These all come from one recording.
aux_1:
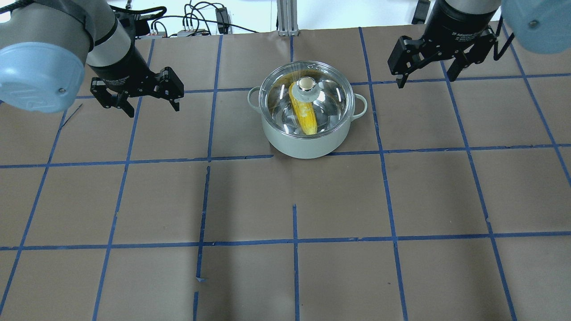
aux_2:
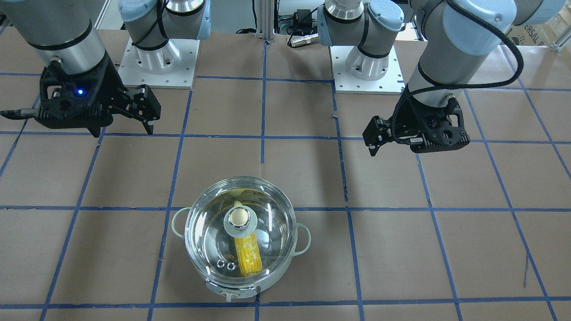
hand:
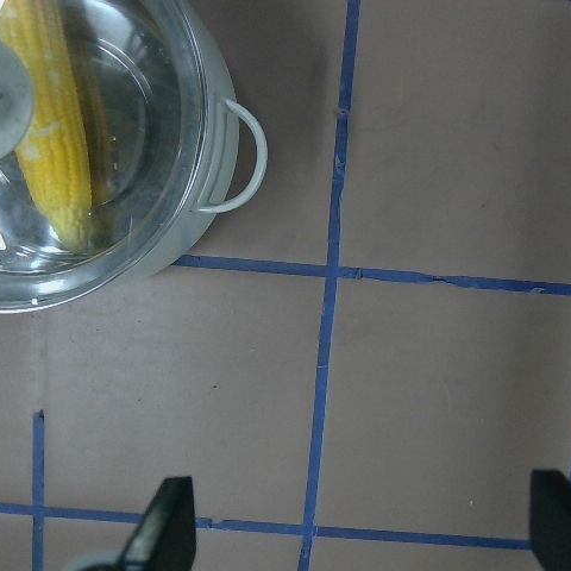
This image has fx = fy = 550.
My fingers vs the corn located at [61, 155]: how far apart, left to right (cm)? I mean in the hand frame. 18.3 left
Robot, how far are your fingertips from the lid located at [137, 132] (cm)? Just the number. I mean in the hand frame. 33.2
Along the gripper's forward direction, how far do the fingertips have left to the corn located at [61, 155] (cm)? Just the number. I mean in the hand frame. 22.2
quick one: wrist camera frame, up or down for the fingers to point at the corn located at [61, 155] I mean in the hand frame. up
